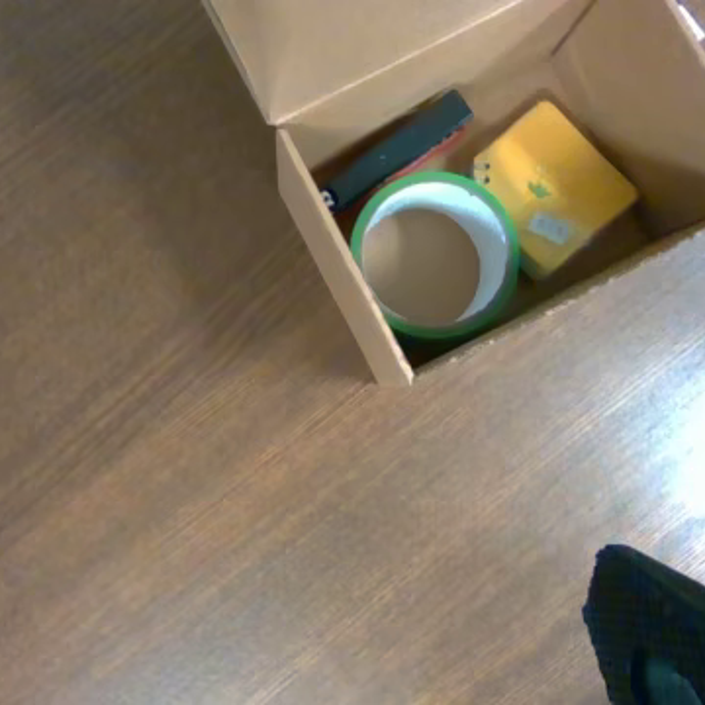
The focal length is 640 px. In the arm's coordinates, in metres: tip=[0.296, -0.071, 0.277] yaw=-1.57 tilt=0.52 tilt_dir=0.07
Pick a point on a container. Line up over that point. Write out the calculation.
Container: pixel (668, 98)
Going straight down, the gripper lands at: (303, 440)
Gap right in the image ≈ 0.179 m
Gap up in the image ≈ 0.176 m
Image right, in the arm's axes = (cos(yaw), sin(yaw)) = (cos(-1.57), sin(-1.57)) = (0.001, -1.000)
Image up, in the arm's axes = (-sin(yaw), cos(yaw)) = (1.000, 0.001)
Move = gap right · image right + gap up · image up = 0.179 · (0.001, -1.000) + 0.176 · (1.000, 0.001) = (0.176, -0.179) m
Goal = tip + move = (0.296, -0.071) + (0.176, -0.179) = (0.472, -0.250) m
Length of the move = √(0.176² + (-0.179)²) = 0.251 m
Lined up already (within 0.02 m)? 0.251 ≥ 0.02, so no
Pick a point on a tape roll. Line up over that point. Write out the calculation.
Tape roll: pixel (437, 255)
Going straight down, the gripper lands at: (303, 440)
Gap right in the image ≈ 0.081 m
Gap up in the image ≈ 0.114 m
Image right, in the arm's axes = (cos(yaw), sin(yaw)) = (cos(-1.57), sin(-1.57)) = (0.001, -1.000)
Image up, in the arm's axes = (-sin(yaw), cos(yaw)) = (1.000, 0.001)
Move = gap right · image right + gap up · image up = 0.081 · (0.001, -1.000) + 0.114 · (1.000, 0.001) = (0.114, -0.081) m
Goal = tip + move = (0.296, -0.071) + (0.114, -0.081) = (0.410, -0.152) m
Length of the move = √(0.114² + (-0.081)²) = 0.140 m
Lined up already (within 0.02 m)? 0.140 ≥ 0.02, so no
